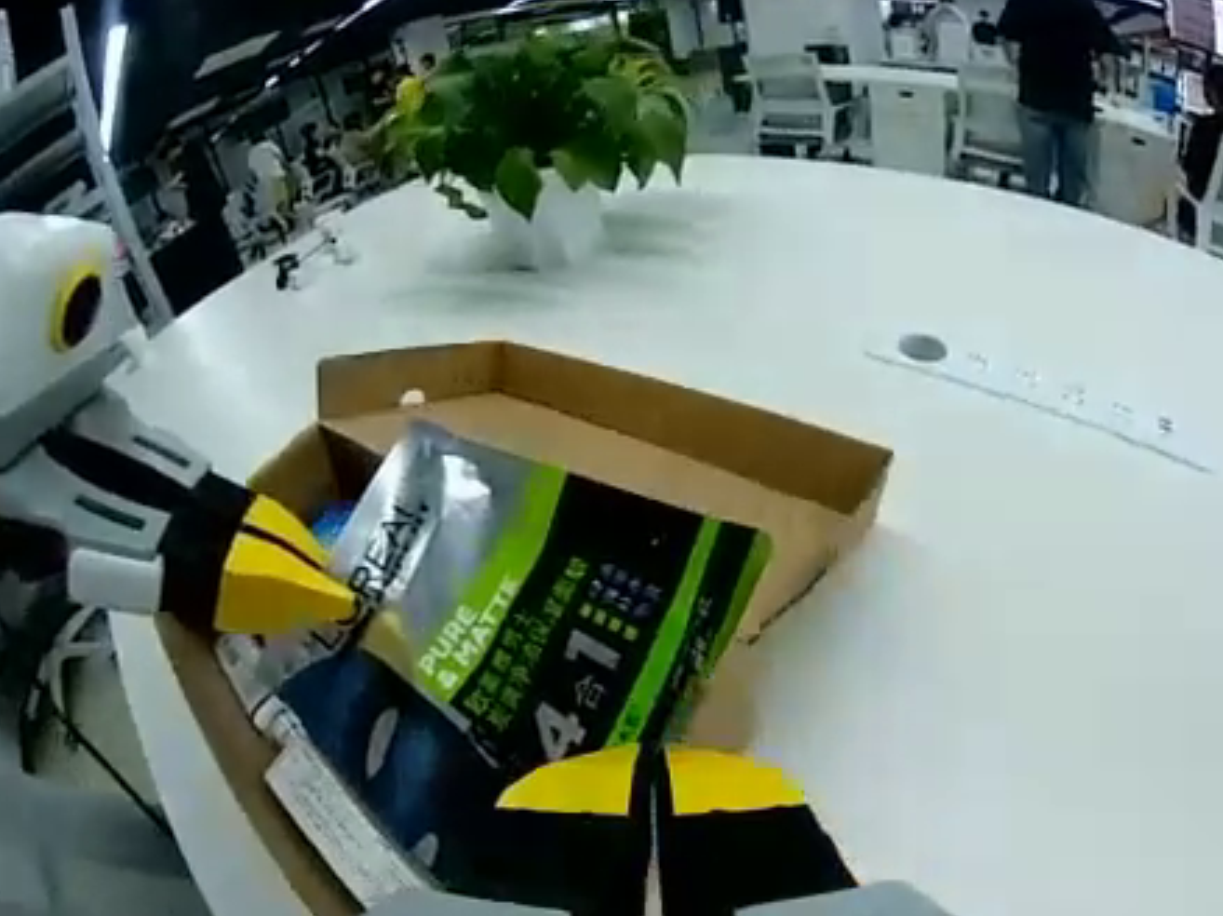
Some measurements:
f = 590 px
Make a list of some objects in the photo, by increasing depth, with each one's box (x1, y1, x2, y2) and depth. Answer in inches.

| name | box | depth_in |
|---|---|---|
| dark blue package | [279, 648, 505, 888] | 5.6 |
| green potted plant | [377, 34, 690, 268] | 20.6 |
| white office chair | [949, 64, 1022, 182] | 86.3 |
| white office chair | [746, 53, 854, 154] | 104.9 |

